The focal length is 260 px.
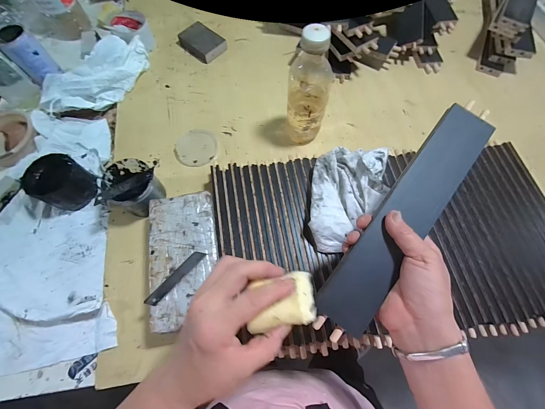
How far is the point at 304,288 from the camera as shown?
0.25 meters

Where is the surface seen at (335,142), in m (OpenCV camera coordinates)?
(0.132, -0.130, 0.539)

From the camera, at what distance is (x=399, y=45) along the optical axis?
58.9 centimetres

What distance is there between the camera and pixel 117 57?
0.54 metres

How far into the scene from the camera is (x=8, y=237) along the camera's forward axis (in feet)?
1.55

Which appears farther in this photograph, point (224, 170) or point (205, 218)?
point (224, 170)

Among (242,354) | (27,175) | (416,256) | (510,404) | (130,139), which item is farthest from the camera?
(510,404)

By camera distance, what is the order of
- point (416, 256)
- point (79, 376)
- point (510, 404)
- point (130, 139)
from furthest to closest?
1. point (510, 404)
2. point (130, 139)
3. point (79, 376)
4. point (416, 256)

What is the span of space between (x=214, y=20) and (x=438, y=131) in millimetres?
634

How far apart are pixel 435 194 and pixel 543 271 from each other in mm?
280

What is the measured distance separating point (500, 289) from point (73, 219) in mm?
721

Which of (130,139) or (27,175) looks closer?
(27,175)

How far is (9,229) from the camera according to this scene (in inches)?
18.79

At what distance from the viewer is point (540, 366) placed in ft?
3.88

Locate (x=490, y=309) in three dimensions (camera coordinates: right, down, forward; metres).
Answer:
(0.313, 0.150, 0.371)

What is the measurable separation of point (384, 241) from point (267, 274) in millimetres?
128

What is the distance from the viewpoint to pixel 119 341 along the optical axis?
39.6 cm

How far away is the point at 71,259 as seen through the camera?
458mm

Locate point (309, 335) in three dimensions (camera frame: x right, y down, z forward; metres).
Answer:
(0.051, 0.179, 0.353)

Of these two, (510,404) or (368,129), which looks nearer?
(368,129)

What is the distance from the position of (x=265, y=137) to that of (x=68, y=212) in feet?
1.32

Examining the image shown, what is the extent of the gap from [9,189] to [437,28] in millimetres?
950

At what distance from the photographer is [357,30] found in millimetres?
510
